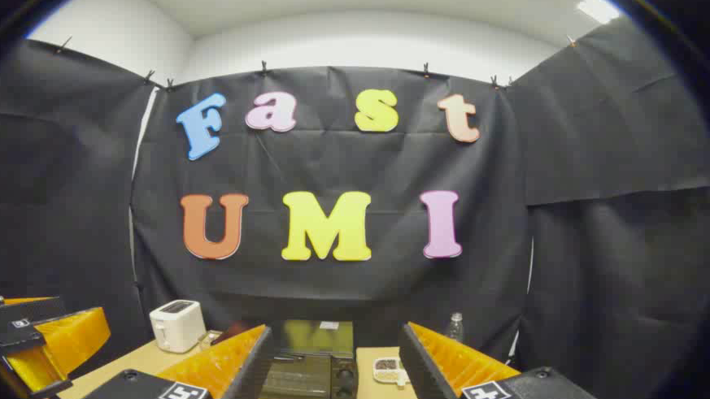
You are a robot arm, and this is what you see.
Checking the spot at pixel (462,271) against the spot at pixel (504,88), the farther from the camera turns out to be the spot at pixel (504,88).
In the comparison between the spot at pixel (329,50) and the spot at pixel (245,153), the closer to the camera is the spot at pixel (245,153).
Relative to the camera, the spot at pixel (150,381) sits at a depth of five centimetres.
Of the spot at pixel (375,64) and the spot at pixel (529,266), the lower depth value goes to the spot at pixel (529,266).
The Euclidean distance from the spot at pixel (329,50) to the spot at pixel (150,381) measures one hundred sixty-six centimetres.
